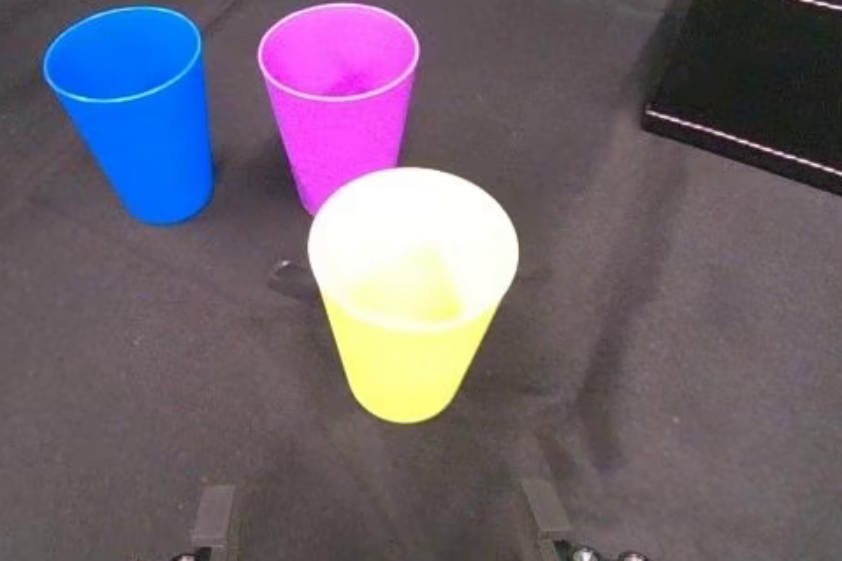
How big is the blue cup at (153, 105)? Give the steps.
Physical size ≈ 9.2 cm
Opposite edges: (97, 14), (210, 196)
Size in pixels = √((210 - 97)² + (196 - 14)²) = 214 px
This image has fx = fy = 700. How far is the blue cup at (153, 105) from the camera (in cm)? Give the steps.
Depth = focal length · physical size / size in pixels = 700 · 9.2 / 214 = 30.1 cm
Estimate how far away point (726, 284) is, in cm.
29.7
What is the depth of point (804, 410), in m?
0.26
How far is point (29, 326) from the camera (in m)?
0.30
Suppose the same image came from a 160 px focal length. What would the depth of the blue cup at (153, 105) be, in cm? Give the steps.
Depth = focal length · physical size / size in pixels = 160 · 9.2 / 214 = 6.9 cm
